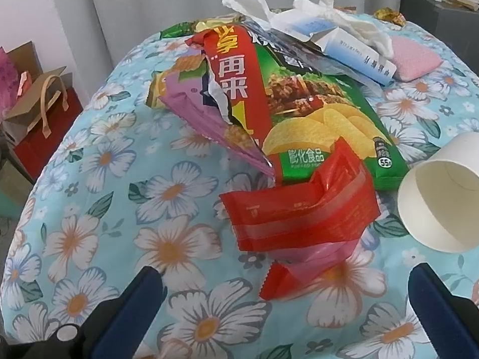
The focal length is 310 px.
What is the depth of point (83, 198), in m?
0.26
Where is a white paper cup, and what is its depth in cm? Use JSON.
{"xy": [453, 199], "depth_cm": 20.6}
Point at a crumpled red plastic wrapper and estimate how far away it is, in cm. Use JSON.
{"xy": [303, 211], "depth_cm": 19.0}
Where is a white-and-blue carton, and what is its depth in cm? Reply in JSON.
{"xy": [348, 48], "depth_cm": 28.7}
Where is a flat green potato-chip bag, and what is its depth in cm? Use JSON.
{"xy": [325, 121], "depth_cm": 23.0}
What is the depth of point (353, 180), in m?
0.20
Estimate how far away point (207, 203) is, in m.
0.25
